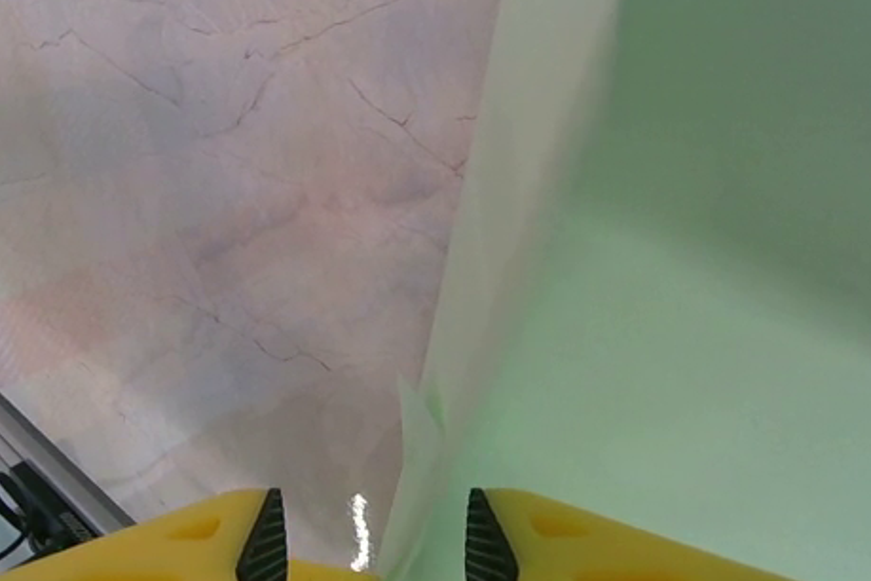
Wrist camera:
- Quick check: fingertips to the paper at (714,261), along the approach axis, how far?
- approx. 0.033 m
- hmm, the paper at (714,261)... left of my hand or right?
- right
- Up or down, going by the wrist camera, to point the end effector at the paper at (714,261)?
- up
